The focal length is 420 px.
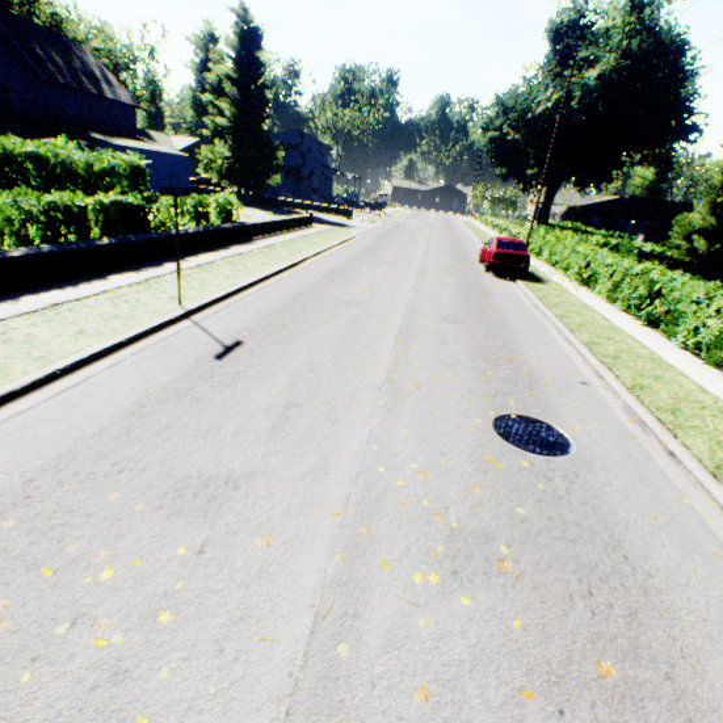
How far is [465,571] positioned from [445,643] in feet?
2.33

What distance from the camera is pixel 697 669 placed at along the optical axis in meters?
3.09

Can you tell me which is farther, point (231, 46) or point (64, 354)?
point (231, 46)

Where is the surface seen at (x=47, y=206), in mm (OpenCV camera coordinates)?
(-7407, -3676, 10178)

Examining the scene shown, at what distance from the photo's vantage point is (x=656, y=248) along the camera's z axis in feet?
102

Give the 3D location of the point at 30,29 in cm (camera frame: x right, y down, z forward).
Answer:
(-2494, -2513, 3234)

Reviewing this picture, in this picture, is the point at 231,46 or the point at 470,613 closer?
the point at 470,613

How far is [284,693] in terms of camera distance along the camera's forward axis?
8.79 feet

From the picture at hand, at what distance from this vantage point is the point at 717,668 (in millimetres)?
3113

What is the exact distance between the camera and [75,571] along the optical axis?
3303 mm

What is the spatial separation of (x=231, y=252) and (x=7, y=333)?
9.64m

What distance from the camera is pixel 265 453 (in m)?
4.92

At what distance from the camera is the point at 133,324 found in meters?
7.85

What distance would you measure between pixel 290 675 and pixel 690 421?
7.31 meters

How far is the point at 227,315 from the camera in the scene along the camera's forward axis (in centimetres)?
934

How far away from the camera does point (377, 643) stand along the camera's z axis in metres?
3.02

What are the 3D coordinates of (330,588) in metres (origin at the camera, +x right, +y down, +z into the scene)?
(-0.25, 1.81, 3.39)

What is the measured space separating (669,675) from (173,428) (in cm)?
522

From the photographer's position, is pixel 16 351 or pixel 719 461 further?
pixel 16 351

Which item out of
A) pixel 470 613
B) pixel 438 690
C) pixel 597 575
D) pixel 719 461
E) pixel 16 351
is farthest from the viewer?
pixel 16 351

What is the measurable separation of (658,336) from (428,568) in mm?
12001

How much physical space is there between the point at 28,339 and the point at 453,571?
23.3 ft

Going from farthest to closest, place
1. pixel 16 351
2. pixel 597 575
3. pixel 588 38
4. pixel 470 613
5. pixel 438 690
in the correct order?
pixel 588 38 > pixel 16 351 > pixel 597 575 > pixel 470 613 > pixel 438 690
